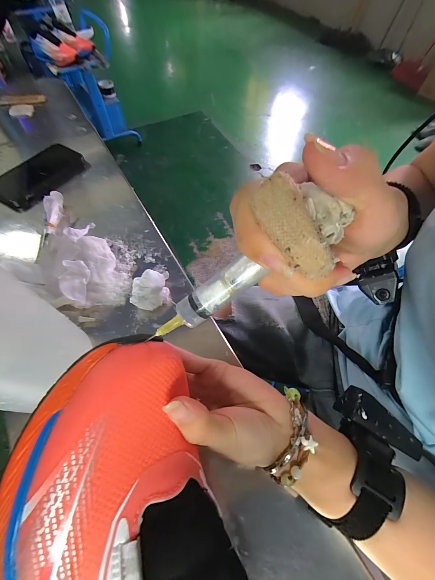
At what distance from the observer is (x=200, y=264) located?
124.4 cm

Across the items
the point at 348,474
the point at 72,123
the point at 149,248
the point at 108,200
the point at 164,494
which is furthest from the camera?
the point at 72,123

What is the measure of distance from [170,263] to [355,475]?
0.960 ft

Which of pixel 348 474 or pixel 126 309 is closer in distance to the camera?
pixel 348 474

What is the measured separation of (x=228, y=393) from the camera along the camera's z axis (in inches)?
8.34

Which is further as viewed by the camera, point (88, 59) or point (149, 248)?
point (88, 59)

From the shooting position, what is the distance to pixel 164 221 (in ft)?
4.402

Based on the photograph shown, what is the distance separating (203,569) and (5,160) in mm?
607

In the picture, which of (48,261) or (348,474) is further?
(48,261)

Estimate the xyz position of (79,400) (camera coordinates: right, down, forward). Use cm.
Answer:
(-7.0, 5.6, 13.2)

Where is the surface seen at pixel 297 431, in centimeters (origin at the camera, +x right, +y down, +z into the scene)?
(6.2, 11.0, 20.0)

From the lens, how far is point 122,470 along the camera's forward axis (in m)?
0.127

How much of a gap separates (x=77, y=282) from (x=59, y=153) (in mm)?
302

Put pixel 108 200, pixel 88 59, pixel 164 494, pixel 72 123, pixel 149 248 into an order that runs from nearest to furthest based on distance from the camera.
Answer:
1. pixel 164 494
2. pixel 149 248
3. pixel 108 200
4. pixel 72 123
5. pixel 88 59

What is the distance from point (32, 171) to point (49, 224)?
0.421ft

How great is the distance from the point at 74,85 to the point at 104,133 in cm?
23.8

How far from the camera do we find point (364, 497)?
0.618 ft

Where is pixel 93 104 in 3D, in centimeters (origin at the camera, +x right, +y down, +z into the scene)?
(-65.9, -98.9, 137.2)

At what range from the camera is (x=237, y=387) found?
20.9 centimetres

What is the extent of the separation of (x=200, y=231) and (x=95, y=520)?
1299 mm

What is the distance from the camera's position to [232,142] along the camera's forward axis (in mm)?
1690

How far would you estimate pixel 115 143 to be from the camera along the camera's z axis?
1564 millimetres

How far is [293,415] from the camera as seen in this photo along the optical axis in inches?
8.22
